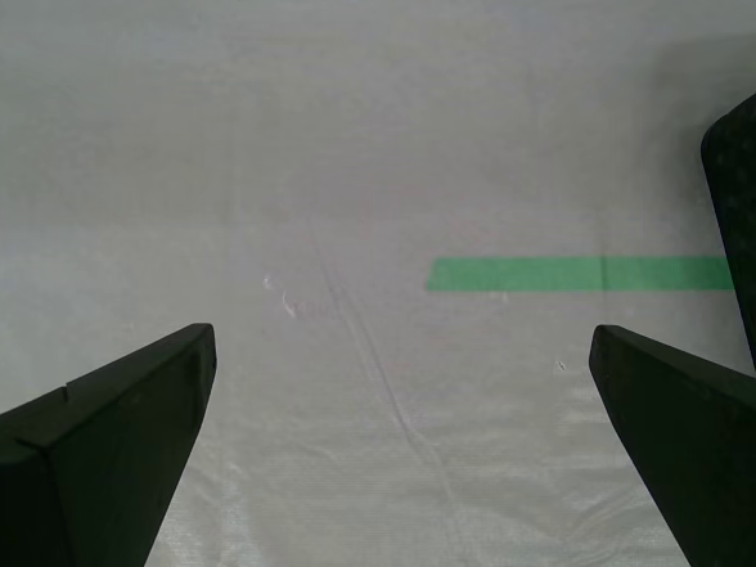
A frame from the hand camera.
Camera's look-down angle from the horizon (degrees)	83°
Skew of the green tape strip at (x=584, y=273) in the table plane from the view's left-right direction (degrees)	0°
